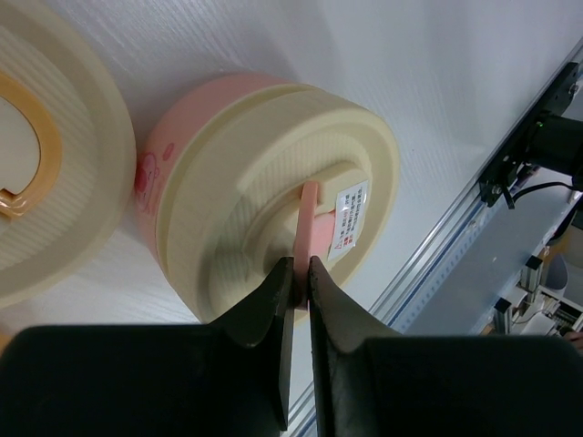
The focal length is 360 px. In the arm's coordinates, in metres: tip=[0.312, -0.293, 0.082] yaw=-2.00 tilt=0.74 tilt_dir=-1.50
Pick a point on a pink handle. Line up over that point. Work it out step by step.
Pink handle: at (310, 217)
Going straight down, the gripper lands at: (219, 202)
Offset right in the picture ~ 0.003 m
Offset up in the picture ~ 0.025 m, ignoring height (the point only appears below the landing spot because of the viewpoint)
Picture right, in the arm's axes = (cos(yaw), sin(yaw)) = (cos(-2.00), sin(-2.00)) = (-0.416, -0.909)
Picture up, in the arm's axes = (-sin(yaw), cos(yaw)) = (0.909, -0.416)
Move = offset right * picture right + offset up * picture up = 0.003 * (-0.416, -0.909) + 0.025 * (0.909, -0.416) = (0.021, -0.013) m
New position = tip + move = (0.312, -0.293) + (0.021, -0.013) = (0.333, -0.306) m
Length of the move = sqrt(0.021**2 + (-0.013)**2) = 0.025 m
Lined up before moving (within 0.02 m)? 0.025 >= 0.02, so no
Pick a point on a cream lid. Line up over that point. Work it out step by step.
Cream lid: at (273, 164)
Going straight down, the gripper lands at: (219, 202)
Offset right in the picture ~ -0.008 m, ignoring height (the point only appears right of the landing spot because of the viewpoint)
Offset up in the picture ~ 0.046 m
Picture right, in the arm's axes = (cos(yaw), sin(yaw)) = (cos(-2.00), sin(-2.00)) = (-0.416, -0.909)
Picture up, in the arm's axes = (-sin(yaw), cos(yaw)) = (0.909, -0.416)
Move = offset right * picture right + offset up * picture up = -0.008 * (-0.416, -0.909) + 0.046 * (0.909, -0.416) = (0.045, -0.012) m
New position = tip + move = (0.312, -0.293) + (0.045, -0.012) = (0.357, -0.305) m
Length of the move = sqrt(0.045**2 + (-0.012)**2) = 0.047 m
Lined up before moving (within 0.02 m)? 0.047 >= 0.02, so no
